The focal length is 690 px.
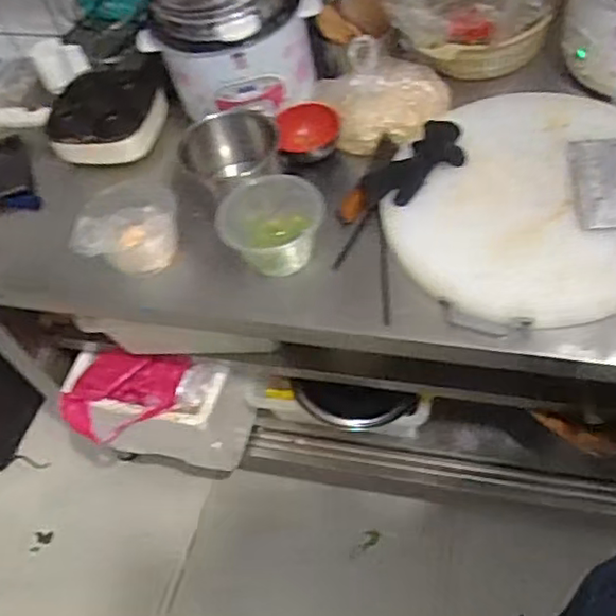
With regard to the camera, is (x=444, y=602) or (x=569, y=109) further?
(x=444, y=602)

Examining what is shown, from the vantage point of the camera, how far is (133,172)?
1158 millimetres

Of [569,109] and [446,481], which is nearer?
[569,109]

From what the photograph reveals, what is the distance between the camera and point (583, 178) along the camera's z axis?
3.097 ft

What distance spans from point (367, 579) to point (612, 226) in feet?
3.044

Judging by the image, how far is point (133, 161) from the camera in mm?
1152

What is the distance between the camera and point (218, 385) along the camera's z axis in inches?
50.54

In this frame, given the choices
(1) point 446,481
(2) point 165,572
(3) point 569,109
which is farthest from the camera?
(2) point 165,572

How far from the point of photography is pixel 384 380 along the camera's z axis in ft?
3.903

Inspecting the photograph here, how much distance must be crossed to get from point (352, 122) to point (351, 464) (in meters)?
0.690

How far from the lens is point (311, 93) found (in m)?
1.114

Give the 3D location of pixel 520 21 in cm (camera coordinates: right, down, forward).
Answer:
(31.6, -42.7, 102.1)

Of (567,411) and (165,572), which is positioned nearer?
(567,411)

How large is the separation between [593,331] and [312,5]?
63.9 cm

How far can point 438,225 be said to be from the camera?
3.120 feet

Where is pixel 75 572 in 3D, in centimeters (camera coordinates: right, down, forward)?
(-51.2, 58.4, 155.9)

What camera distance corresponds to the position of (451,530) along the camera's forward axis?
1.426 meters

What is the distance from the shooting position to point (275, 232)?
38.70 inches

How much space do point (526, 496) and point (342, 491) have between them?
40.9 centimetres

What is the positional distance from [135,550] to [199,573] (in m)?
0.159

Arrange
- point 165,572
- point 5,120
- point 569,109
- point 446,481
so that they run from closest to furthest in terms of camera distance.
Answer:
point 569,109, point 5,120, point 446,481, point 165,572

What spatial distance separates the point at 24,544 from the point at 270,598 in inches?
22.98

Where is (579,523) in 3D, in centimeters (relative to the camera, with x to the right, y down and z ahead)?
(51.2, 40.6, 128.0)
